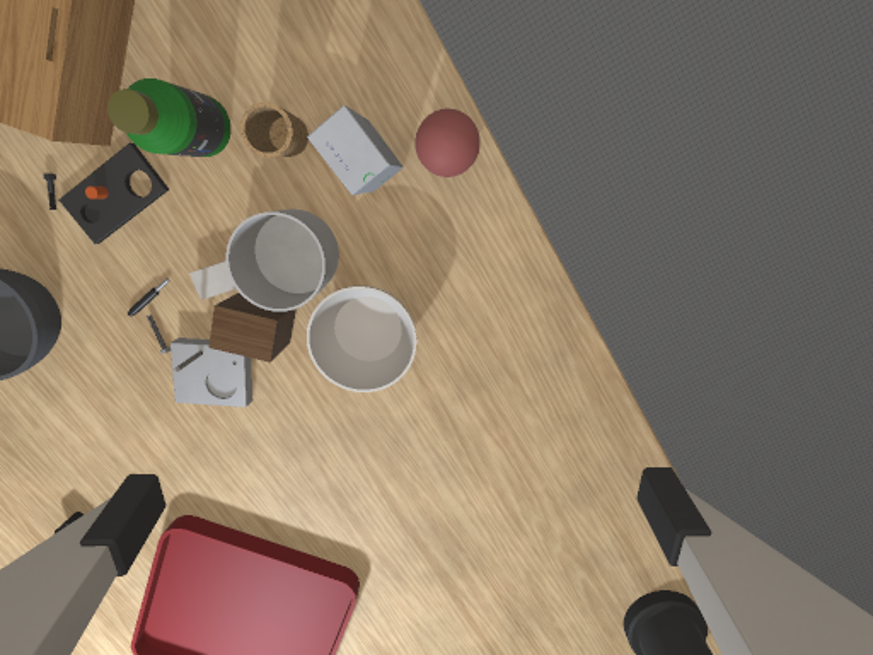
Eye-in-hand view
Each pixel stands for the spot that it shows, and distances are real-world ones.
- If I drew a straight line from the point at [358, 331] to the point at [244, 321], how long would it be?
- About 4.4 in.
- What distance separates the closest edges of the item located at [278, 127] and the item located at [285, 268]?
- About 1.7 in.
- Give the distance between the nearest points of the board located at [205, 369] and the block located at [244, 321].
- About 0.4 in.
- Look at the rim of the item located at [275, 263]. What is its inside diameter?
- About 3.2 in.
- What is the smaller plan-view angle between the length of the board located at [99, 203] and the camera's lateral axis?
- About 34 deg.
